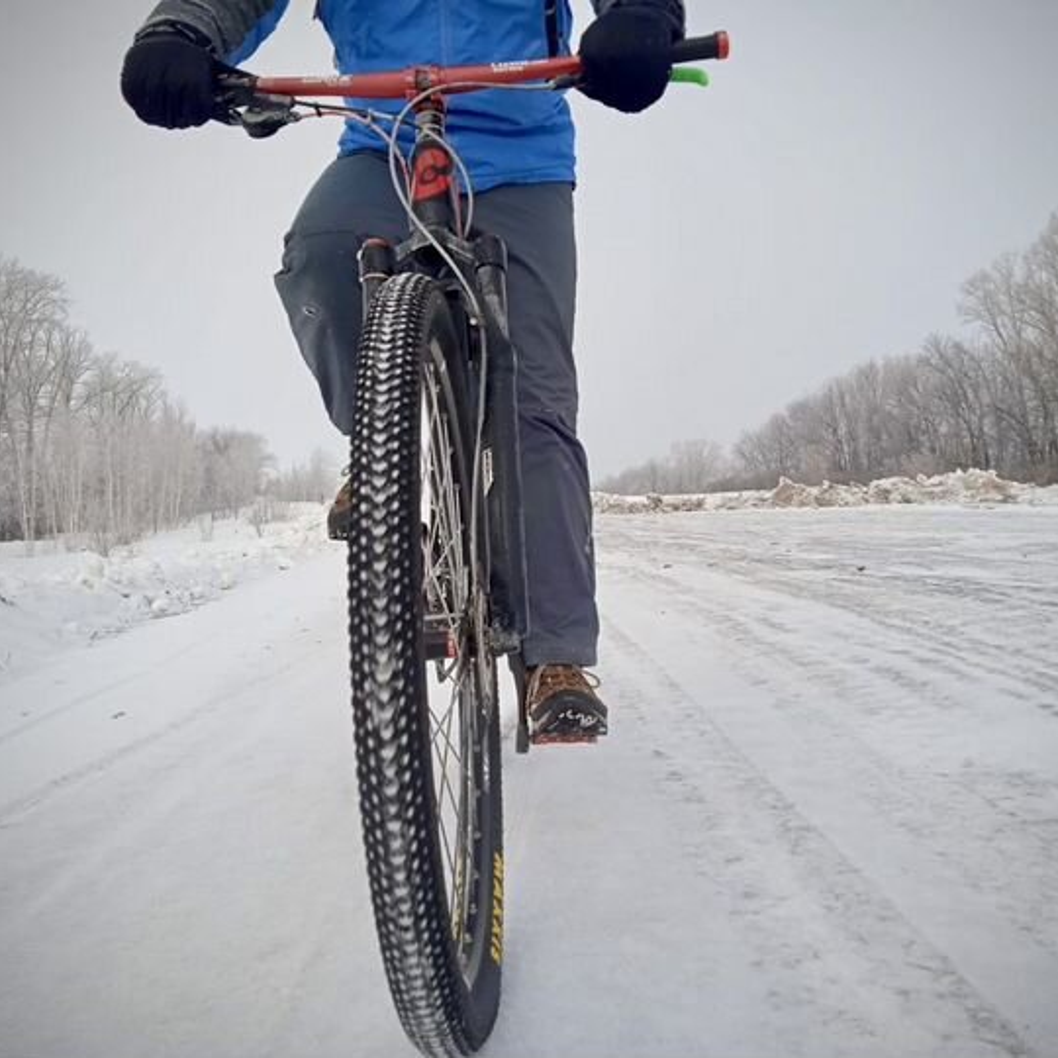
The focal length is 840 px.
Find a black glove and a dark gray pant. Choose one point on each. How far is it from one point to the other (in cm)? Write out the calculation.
Black glove: at (171, 79), depth ~ 98.1 cm
Dark gray pant: at (537, 347), depth ~ 122.4 cm
Gap in the image plane ~ 49.1 cm
Depth gap = 122.4 - 98.1 = 24.3 cm
Distance = sqrt(gap in the image plane**2 + depth gap**2) = sqrt(49.1**2 + 24.3**2) = 54.8 cm
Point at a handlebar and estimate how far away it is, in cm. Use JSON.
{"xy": [412, 83], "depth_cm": 95.7}
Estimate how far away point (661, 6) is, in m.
1.009
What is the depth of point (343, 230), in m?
1.127
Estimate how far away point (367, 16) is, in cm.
123.6
